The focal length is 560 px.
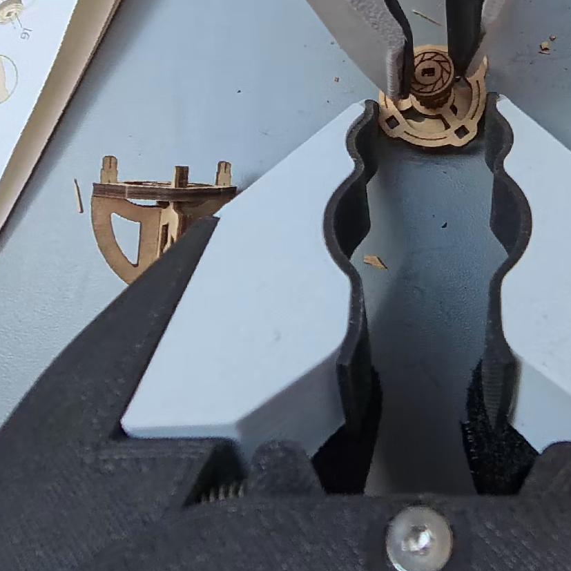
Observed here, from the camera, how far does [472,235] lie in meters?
0.139

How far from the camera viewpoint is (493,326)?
0.243 ft

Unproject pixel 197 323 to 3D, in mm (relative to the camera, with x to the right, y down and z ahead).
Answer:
(-10, 4, 85)

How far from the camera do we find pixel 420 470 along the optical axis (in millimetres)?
142

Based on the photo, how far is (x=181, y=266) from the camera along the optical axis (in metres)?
0.093

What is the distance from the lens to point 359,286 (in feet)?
0.273

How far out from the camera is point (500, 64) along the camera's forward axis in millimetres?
138

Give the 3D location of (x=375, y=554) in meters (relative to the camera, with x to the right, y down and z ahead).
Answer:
(0.009, 0.023, 0.056)

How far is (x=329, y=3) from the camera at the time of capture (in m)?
0.097

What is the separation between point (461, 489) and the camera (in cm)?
13.8

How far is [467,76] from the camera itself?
0.124 metres

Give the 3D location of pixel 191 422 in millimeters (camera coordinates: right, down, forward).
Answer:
(-9, 14, 74)
